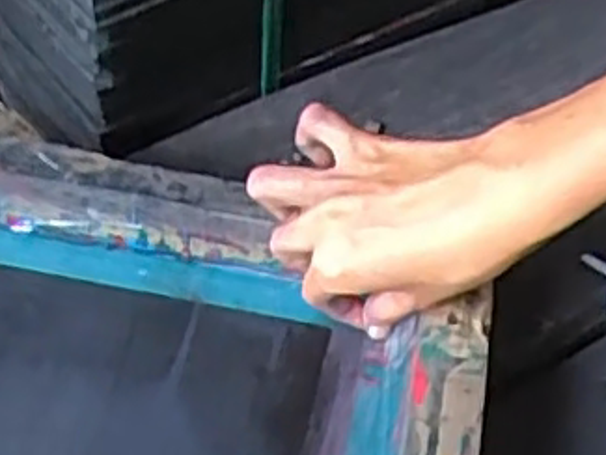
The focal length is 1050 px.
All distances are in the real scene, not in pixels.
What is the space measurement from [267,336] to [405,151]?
0.368 feet

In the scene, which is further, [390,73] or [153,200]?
[390,73]

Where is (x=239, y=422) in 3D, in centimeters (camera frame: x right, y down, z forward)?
(-2.8, 8.5, 45.7)

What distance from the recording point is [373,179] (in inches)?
17.13

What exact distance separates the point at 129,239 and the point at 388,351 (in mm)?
137

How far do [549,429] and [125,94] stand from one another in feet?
0.883

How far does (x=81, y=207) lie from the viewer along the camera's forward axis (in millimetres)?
502

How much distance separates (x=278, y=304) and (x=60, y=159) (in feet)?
0.411

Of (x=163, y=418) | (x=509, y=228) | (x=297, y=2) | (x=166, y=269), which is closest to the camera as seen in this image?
(x=509, y=228)

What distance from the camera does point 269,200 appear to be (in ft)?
1.519

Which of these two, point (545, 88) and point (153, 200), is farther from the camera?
point (545, 88)

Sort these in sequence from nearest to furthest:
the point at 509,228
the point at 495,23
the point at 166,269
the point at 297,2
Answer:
the point at 509,228 < the point at 166,269 < the point at 297,2 < the point at 495,23

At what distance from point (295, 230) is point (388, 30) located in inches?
9.12

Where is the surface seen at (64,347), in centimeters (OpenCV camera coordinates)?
(-10.9, 5.5, 47.8)

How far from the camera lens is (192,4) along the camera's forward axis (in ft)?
1.788

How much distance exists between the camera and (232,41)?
1.882 feet

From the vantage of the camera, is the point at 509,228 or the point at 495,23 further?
the point at 495,23

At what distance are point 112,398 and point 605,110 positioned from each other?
0.783 ft

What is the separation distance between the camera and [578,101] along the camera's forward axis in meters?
0.395

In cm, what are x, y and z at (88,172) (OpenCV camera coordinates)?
(-10.2, -2.6, 49.7)

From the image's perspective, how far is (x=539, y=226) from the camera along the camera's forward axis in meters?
0.399

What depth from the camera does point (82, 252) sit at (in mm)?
514

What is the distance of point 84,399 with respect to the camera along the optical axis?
462 mm
